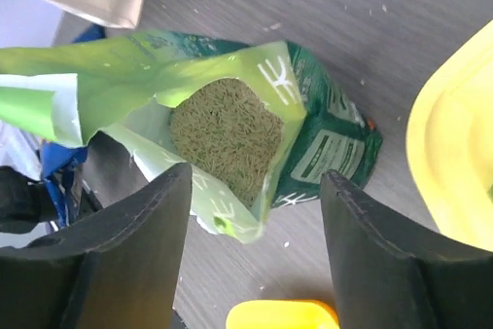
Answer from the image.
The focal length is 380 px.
Question: Which way, right or left, would I slide the gripper in a photo edit to move it away from the green pouch at (x=43, y=78)?
Answer: right

Question: If the gripper moved sideways into the green pouch at (x=43, y=78), which side of the gripper, left or right, would trail behind the contact, as the camera sees it?
Answer: right

